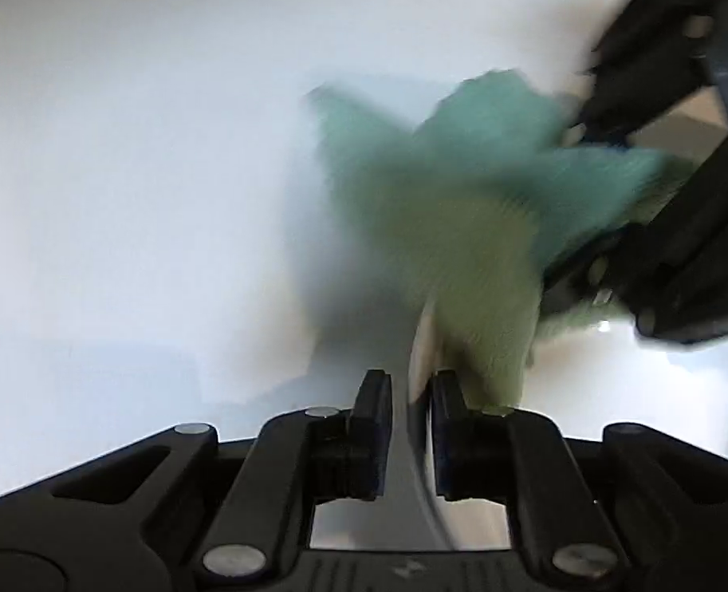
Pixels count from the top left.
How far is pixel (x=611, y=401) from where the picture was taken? 7.8 inches
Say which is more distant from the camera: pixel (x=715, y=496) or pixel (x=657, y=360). pixel (x=657, y=360)
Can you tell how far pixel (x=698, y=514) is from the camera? 2.5 inches
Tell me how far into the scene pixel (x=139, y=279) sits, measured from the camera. 7.7 inches
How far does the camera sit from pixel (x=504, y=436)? 4.0 inches
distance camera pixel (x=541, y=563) 2.4 inches
